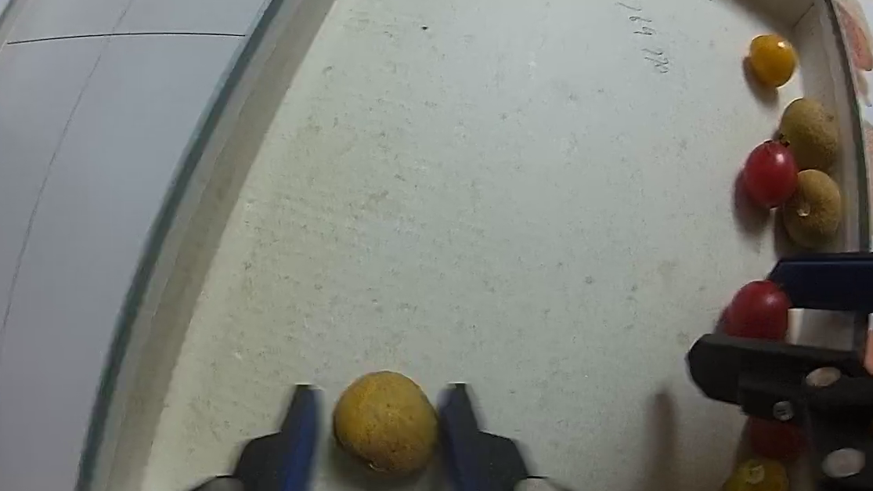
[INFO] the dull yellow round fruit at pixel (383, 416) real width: 0.026m
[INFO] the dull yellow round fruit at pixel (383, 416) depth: 0.107m
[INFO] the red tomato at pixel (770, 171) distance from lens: 0.120m
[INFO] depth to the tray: 0.142m
